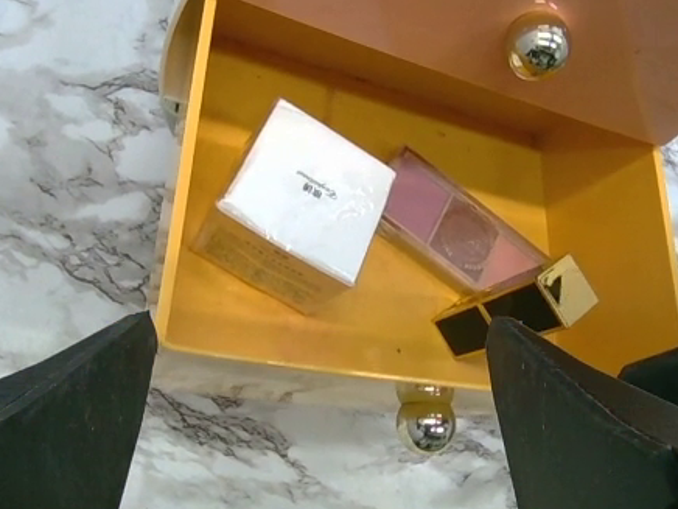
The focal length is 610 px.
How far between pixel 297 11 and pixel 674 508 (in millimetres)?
194

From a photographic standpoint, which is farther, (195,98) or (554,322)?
(554,322)

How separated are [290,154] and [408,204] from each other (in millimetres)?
84

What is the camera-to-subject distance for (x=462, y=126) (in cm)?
33.4

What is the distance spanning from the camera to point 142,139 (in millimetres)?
364

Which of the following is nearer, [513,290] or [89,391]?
[89,391]

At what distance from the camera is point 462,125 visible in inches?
13.18

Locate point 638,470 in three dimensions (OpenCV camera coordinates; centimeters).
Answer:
(3.7, 2.7, 7.4)

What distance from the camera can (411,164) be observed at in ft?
0.993

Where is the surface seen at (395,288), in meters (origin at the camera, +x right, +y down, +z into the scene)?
(0.027, 0.016, 0.287)

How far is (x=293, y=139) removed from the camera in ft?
0.760

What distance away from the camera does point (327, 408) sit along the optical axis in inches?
14.10

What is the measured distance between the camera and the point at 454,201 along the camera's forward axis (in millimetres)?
307

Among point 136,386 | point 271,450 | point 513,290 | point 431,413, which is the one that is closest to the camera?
point 136,386

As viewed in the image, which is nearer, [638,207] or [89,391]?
[89,391]

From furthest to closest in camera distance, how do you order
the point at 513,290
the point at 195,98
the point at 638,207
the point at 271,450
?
the point at 271,450 > the point at 638,207 > the point at 513,290 > the point at 195,98

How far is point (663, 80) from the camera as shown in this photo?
22.8cm

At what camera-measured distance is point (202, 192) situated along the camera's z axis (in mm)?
264

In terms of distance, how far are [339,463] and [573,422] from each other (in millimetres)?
276

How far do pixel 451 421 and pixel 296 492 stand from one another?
0.144m

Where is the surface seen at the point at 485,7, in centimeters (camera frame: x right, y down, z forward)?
(5.0, -8.5, 20.7)

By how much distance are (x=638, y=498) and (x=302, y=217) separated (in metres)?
0.164

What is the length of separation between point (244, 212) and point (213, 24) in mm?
115
